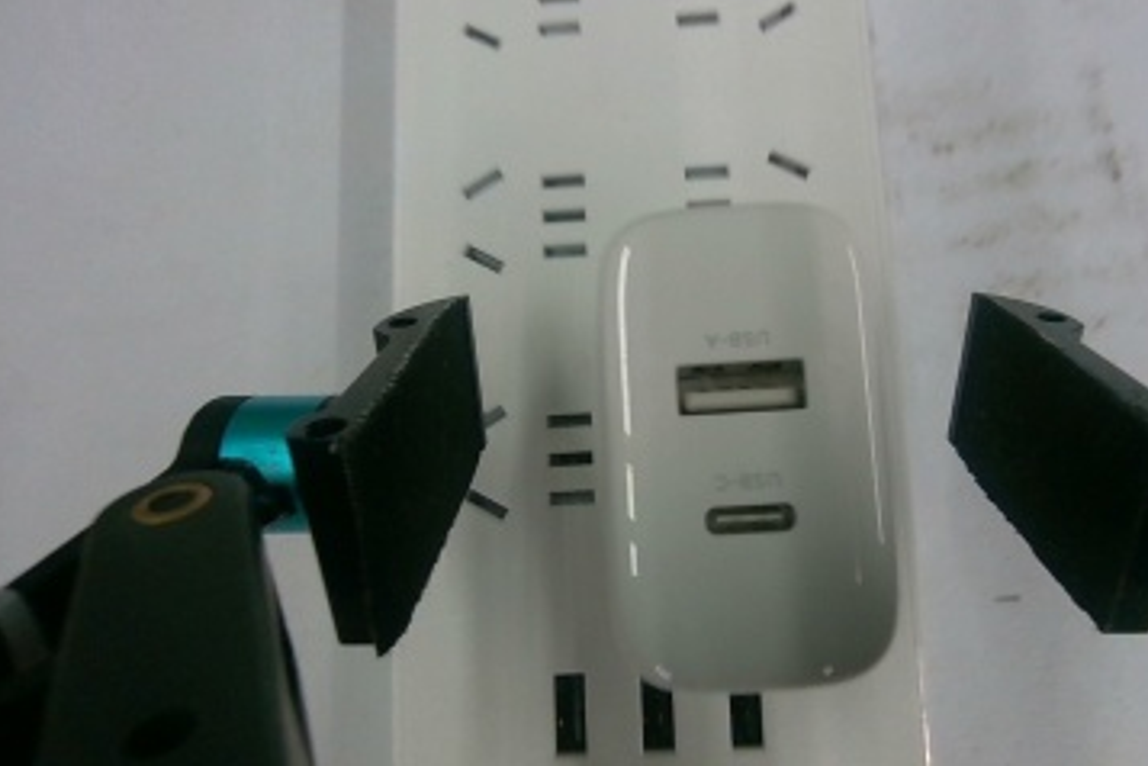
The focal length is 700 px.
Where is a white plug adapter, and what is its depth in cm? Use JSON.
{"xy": [750, 555], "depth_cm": 10.7}
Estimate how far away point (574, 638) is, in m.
0.111
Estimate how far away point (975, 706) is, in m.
0.136
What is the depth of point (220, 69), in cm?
16.1
